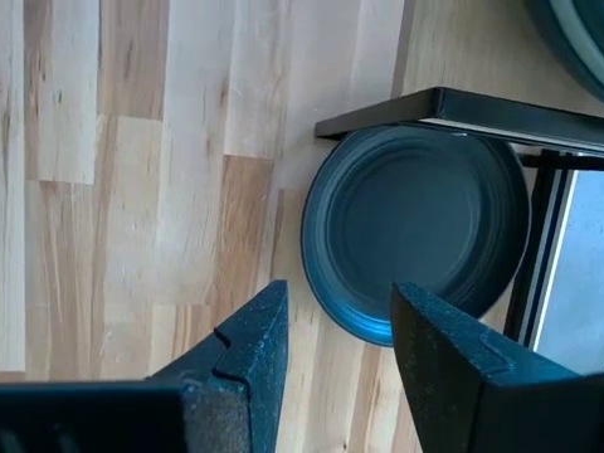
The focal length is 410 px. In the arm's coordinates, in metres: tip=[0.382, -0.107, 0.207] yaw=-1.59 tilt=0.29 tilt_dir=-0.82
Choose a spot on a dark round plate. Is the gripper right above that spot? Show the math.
Dark round plate: at (415, 214)
Going straight down, the gripper lands at: (260, 208)
Offset right in the picture ≈ 0.131 m
Offset up in the picture ≈ -0.007 m
Picture right, in the arm's axes = (cos(yaw), sin(yaw)) = (cos(-1.59), sin(-1.59)) = (-0.019, -1.000)
Picture up, in the arm's axes = (-sin(yaw), cos(yaw)) = (1.000, -0.019)
Move = offset right × picture right + offset up × picture up = 0.131 × (-0.019, -1.000) + (-0.007) × (1.000, -0.019) = (-0.009, -0.131) m
Target = tip + move = (0.382, -0.107) + (-0.009, -0.131) = (0.373, -0.238) m
Length of the move = √((-0.009)² + (-0.131)²) = 0.131 m
Lined up (within 0.02 m)? 0.131 ≥ 0.02, so no
